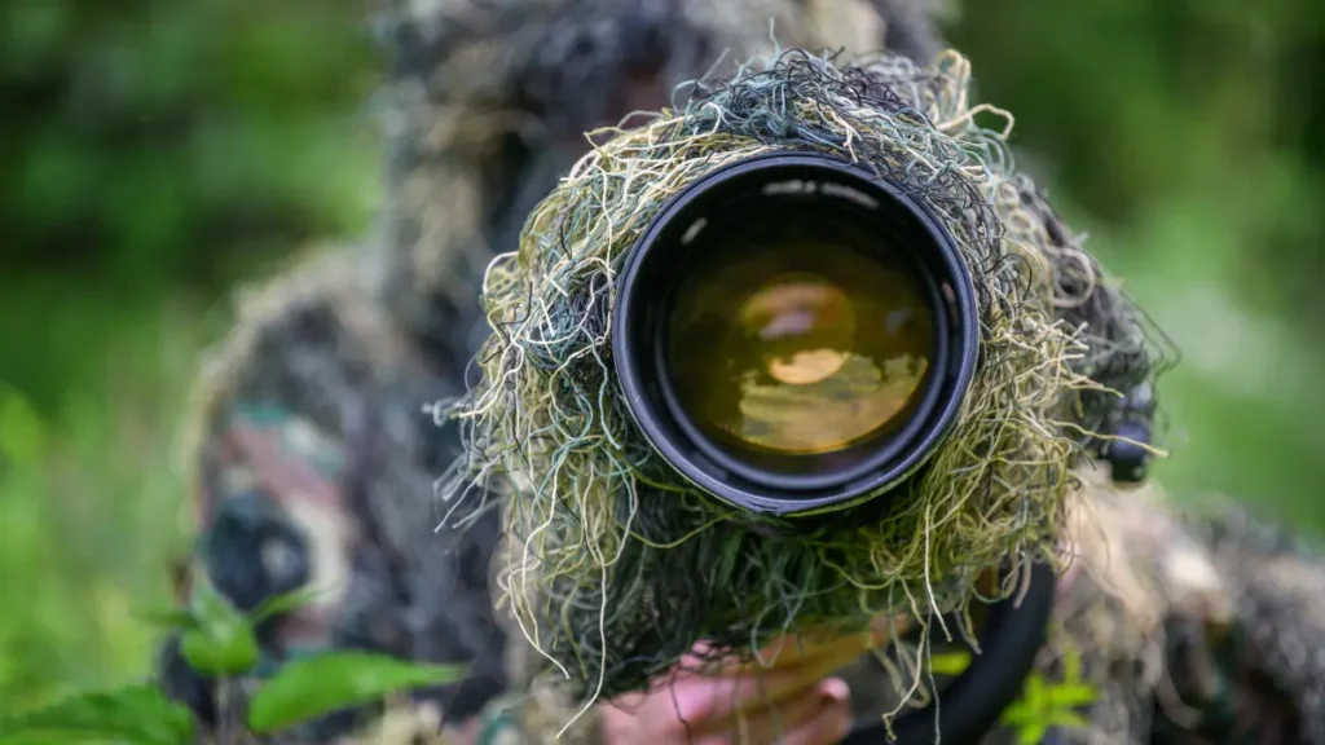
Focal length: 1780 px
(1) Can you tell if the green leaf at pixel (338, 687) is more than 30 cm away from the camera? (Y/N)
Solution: Y
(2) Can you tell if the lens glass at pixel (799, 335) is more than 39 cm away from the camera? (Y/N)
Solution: Y
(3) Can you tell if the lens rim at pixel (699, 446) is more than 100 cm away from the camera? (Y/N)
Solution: N
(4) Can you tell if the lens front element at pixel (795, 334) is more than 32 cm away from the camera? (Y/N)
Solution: Y
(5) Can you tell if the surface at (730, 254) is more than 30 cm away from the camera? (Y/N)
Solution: Y
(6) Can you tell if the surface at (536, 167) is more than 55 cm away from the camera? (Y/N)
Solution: Y
